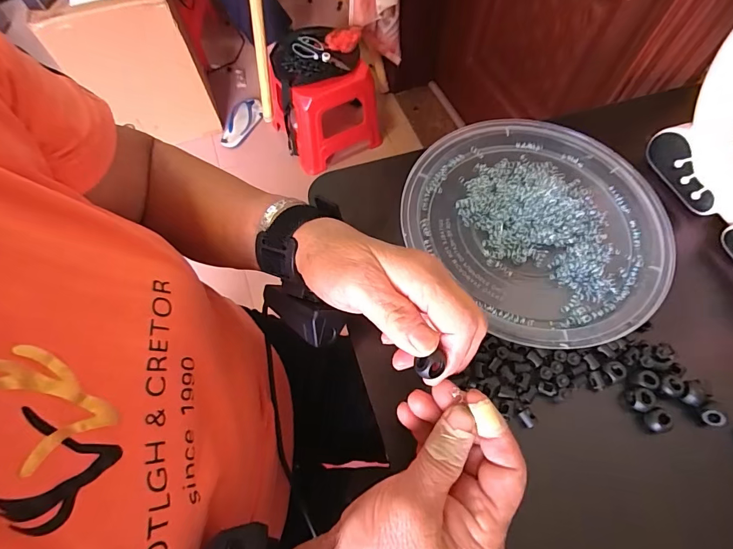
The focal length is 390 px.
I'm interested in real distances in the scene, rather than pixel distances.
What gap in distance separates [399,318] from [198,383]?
0.139 m

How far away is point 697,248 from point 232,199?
437mm

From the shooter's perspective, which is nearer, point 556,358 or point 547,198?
point 556,358

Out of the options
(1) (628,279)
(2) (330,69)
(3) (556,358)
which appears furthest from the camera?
(2) (330,69)

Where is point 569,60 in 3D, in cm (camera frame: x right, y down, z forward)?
(48.0, -50.6, 92.4)

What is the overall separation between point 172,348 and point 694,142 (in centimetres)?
47.2

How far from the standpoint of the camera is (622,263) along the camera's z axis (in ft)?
1.134

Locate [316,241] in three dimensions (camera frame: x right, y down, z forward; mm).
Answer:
(-31, -20, 237)

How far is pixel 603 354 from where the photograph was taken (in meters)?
0.311

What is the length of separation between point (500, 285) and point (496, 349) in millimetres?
60

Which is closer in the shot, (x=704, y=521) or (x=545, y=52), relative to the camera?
(x=704, y=521)

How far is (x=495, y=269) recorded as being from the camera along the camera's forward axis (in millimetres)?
349

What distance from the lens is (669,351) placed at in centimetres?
31.1

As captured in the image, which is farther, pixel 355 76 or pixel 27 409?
pixel 355 76

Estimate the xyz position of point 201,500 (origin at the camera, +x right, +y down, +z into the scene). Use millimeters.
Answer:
(-95, 130, 225)

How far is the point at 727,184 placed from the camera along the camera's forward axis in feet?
1.150

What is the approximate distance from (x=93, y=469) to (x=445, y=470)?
167 millimetres

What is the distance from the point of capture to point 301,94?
3.760 ft

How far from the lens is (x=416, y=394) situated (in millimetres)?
238

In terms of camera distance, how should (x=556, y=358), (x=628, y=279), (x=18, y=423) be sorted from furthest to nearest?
(x=628, y=279) > (x=556, y=358) > (x=18, y=423)

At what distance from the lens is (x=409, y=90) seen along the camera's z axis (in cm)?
154.9

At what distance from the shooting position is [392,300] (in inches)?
8.25

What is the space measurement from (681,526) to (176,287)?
0.468 meters
